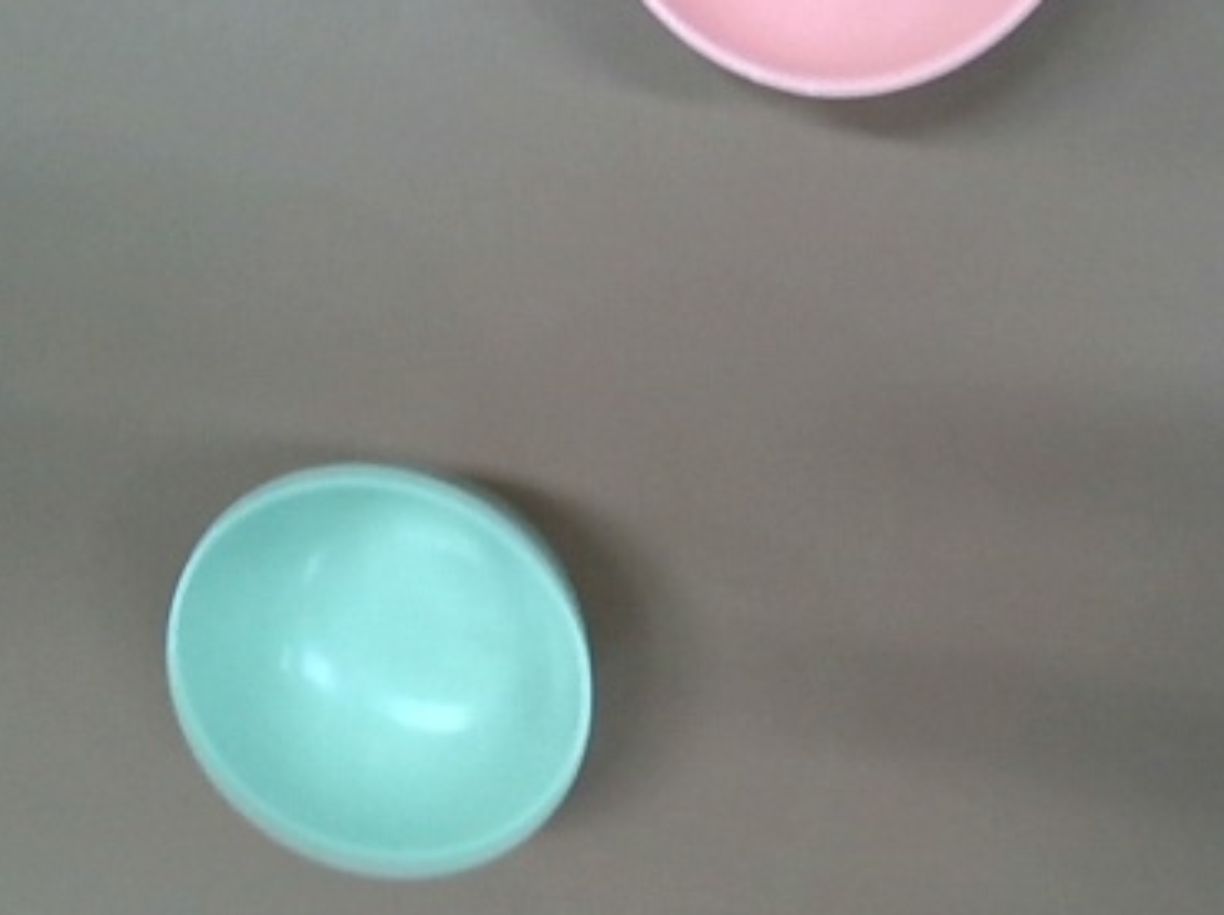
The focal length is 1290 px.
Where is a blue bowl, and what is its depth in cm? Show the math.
Pixel: (379, 661)
Edge pixels: (170, 671), (588, 671)
Apparent size = 588 - 170 = 418 px
Physical size ≈ 13.3 cm
Distance = focal length × physical size / apparent size = 1290 × 13.3 / 418 = 41.0 cm
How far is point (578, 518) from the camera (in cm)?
43.4
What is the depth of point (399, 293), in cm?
41.6
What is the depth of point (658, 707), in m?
0.45
